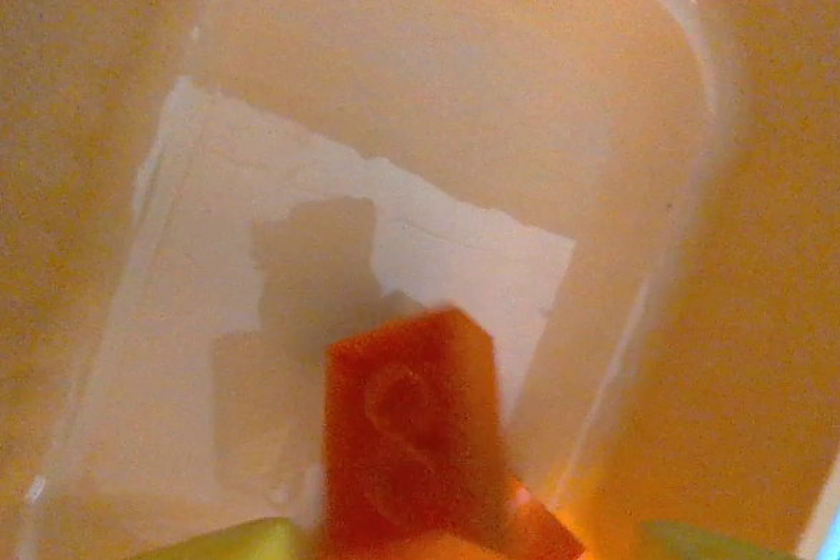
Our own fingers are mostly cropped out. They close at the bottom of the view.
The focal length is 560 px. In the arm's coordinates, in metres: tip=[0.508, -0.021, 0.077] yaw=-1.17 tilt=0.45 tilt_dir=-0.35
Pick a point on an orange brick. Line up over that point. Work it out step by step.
Orange brick: pixel (417, 446)
Spot straight below the gripper: (464, 544)
Gap right in the picture ≈ -0.004 m
Gap up in the picture ≈ 0.014 m
Picture right, in the arm's axes = (cos(yaw), sin(yaw)) = (cos(-1.17), sin(-1.17)) = (0.390, -0.921)
Picture up, in the arm's axes = (-sin(yaw), cos(yaw)) = (0.921, 0.390)
Move = gap right × picture right + gap up × picture up = -0.004 × (0.390, -0.921) + 0.014 × (0.921, 0.390) = (0.011, 0.009) m
Goal = tip + move = (0.508, -0.021) + (0.011, 0.009) = (0.519, -0.012) m
Length of the move = √(0.011² + 0.009²) = 0.014 m
Lined up before the move (within 0.02 m)? 0.014 < 0.02, so yes
